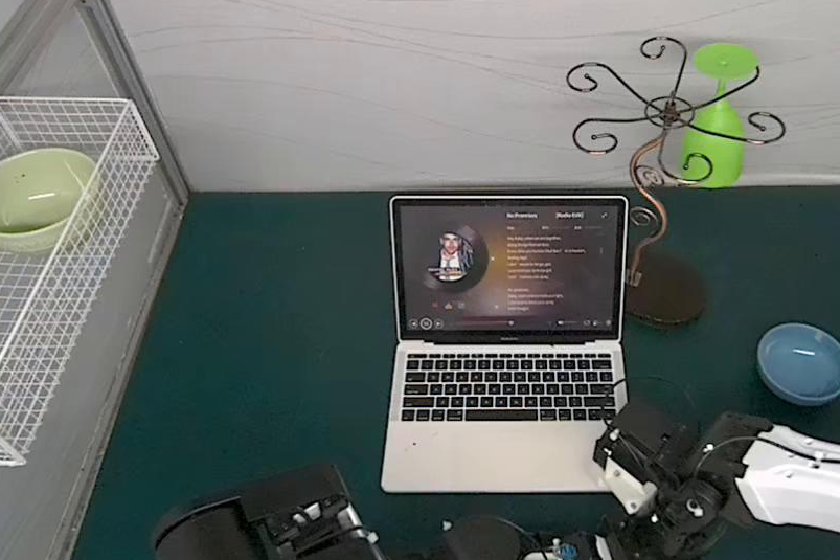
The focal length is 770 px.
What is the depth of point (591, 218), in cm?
98.5
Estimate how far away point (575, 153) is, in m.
0.83
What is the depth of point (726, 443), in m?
0.63
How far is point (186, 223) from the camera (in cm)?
120.2
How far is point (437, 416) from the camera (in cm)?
97.1
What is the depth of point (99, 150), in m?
0.73
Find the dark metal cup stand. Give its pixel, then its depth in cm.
(670, 291), 109.9 cm
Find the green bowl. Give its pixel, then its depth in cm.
(21, 200), 74.6 cm
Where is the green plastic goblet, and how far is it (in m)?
(713, 137), 0.857 m
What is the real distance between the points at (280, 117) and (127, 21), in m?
0.23
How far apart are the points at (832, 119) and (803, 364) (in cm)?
39.0
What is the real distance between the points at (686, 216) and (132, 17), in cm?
78.1
